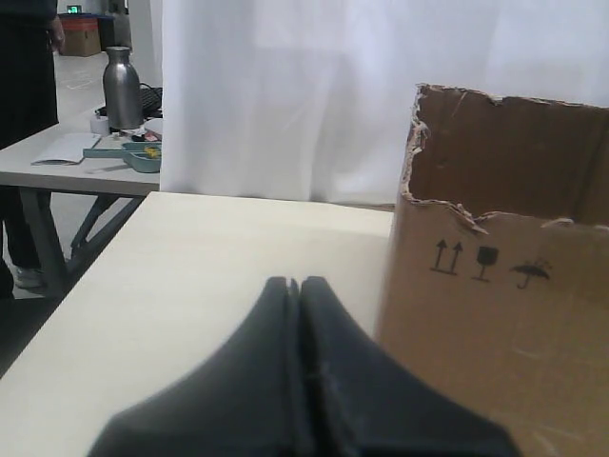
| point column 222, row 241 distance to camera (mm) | 589 |
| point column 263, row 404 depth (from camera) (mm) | 61 |
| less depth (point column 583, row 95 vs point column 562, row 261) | point column 562, row 261 |
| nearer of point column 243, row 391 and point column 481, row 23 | point column 243, row 391 |
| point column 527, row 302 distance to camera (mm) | 239 |
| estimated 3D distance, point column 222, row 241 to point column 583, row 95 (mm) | 532 |
